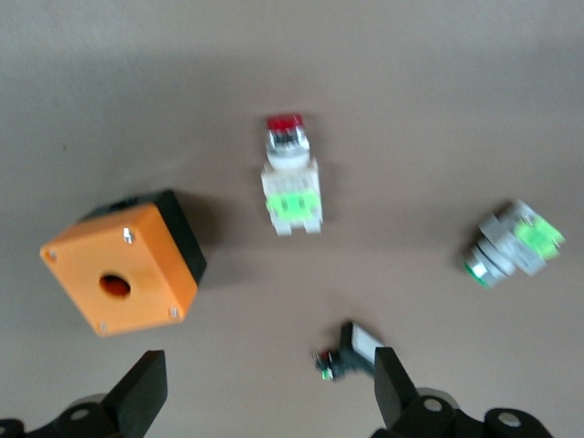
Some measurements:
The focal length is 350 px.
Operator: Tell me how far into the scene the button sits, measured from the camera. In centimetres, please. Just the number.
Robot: 23.4
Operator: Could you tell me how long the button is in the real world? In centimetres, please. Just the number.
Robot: 7.9
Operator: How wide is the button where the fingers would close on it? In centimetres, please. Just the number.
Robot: 3.8
